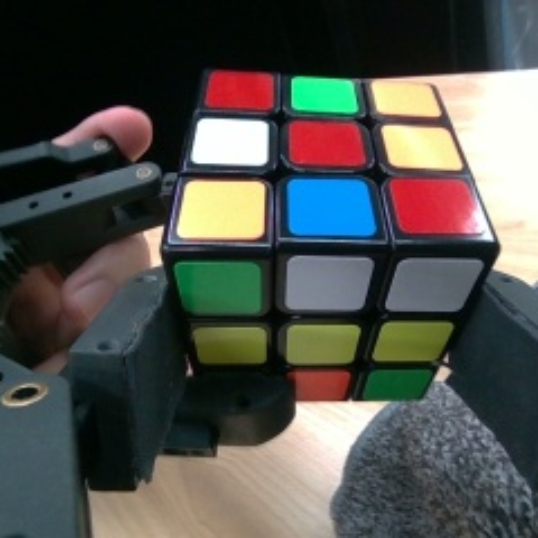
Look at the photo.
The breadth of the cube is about 53 millimetres.
